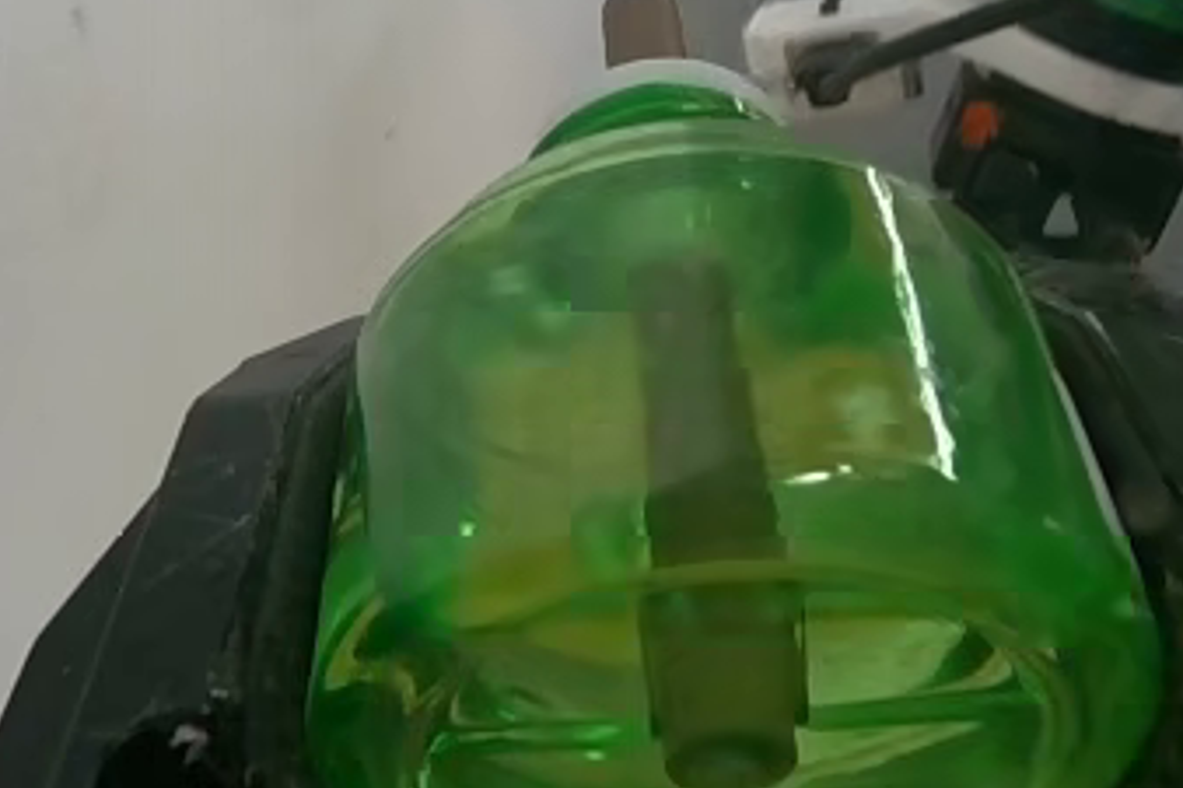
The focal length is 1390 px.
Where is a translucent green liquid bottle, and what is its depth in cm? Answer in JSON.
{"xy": [736, 607], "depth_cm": 6.7}
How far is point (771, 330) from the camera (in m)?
0.07
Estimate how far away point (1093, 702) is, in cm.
6.9
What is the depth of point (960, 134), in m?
0.36
